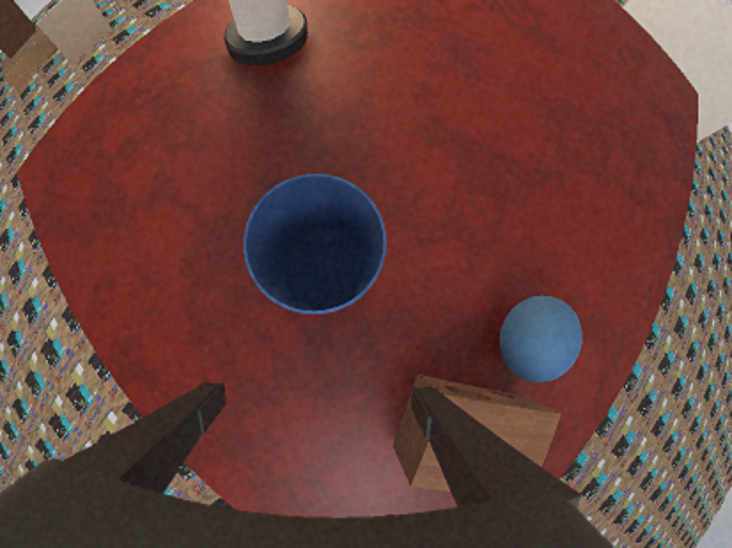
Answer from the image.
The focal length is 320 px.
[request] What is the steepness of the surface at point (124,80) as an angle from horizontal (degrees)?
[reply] 0°
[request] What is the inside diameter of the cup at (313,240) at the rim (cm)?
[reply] 7cm
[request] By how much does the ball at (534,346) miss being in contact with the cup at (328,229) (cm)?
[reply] 11cm
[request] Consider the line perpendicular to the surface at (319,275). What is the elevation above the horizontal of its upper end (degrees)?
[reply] 90°
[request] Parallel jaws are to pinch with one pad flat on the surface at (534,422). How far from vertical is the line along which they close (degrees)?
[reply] 0°
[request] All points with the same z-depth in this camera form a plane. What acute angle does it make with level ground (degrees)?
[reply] 8°
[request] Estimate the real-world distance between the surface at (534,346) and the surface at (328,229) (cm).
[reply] 17cm
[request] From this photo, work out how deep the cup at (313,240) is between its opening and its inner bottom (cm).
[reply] 9cm
